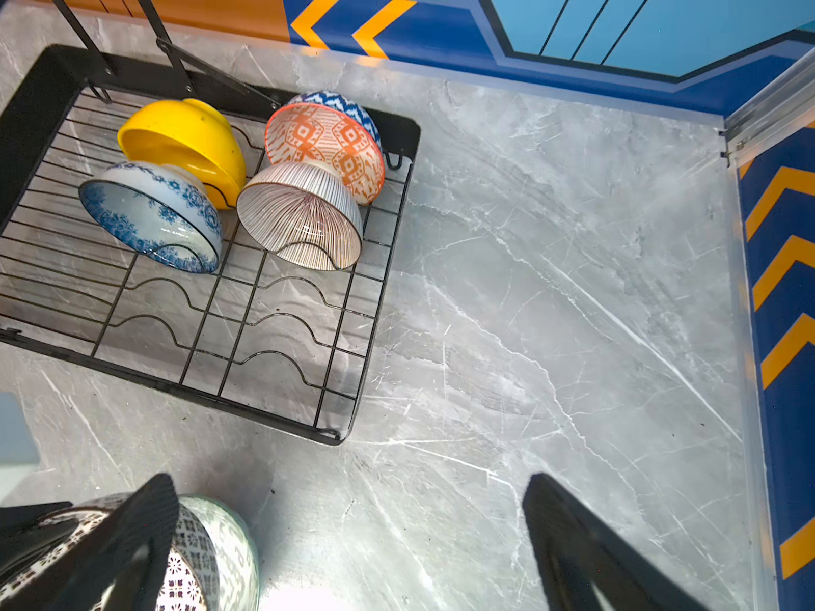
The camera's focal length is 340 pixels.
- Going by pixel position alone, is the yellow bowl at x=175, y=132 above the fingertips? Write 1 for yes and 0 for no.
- 1
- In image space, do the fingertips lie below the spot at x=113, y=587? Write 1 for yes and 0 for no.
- 0
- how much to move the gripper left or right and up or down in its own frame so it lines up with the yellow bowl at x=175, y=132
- left 14.1 centimetres, up 7.3 centimetres
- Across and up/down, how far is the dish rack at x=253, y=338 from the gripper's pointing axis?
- left 9.9 centimetres, down 10.3 centimetres
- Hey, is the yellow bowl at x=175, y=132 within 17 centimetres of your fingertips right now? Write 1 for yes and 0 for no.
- 0
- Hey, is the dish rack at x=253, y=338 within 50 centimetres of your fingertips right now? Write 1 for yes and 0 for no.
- 1
